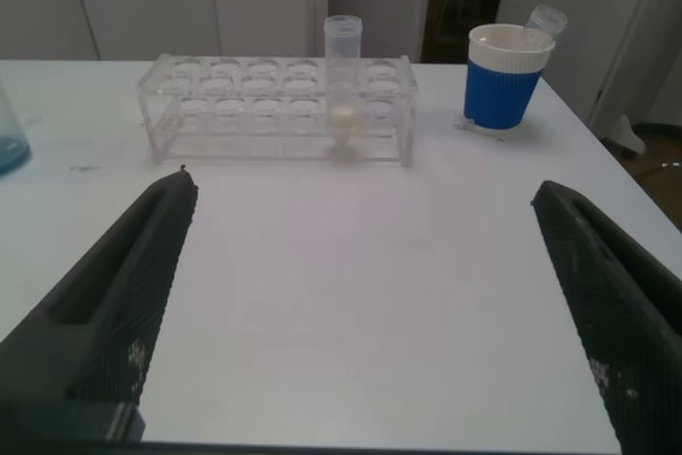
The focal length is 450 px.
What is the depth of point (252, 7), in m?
1.18
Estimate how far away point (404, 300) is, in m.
0.29
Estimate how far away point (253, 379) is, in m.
0.25
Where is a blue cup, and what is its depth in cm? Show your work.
Pixel: (511, 49)
Edge pixels: (505, 131), (512, 26)
Size in the image = sqrt((512 - 505)^2 + (131 - 26)^2) = 105 px
Real size: about 10.3 cm
Distance = focal length * real size / size in the image = 450 * 10.3 / 105 = 44.1 cm
